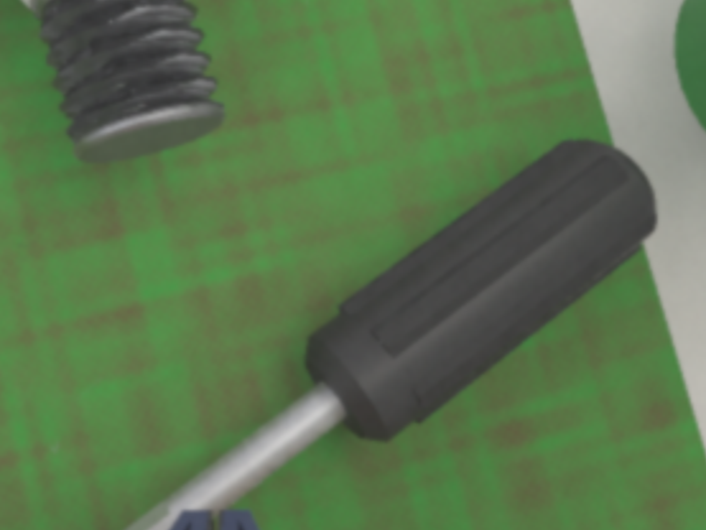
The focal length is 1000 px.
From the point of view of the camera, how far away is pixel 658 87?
0.693ft

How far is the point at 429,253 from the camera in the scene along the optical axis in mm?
177

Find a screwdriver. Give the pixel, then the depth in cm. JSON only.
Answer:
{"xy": [439, 317], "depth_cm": 16.9}

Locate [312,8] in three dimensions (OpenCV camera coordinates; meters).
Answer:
(-0.008, -0.050, 0.193)

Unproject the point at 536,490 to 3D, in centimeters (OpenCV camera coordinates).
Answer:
(3.5, 4.3, 19.6)

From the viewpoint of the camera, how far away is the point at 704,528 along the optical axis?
204mm

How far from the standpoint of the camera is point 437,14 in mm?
200

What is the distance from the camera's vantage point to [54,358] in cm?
17.5

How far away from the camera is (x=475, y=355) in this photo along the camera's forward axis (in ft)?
0.56

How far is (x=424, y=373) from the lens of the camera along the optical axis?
16.8 cm

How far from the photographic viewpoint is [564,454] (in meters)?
0.20
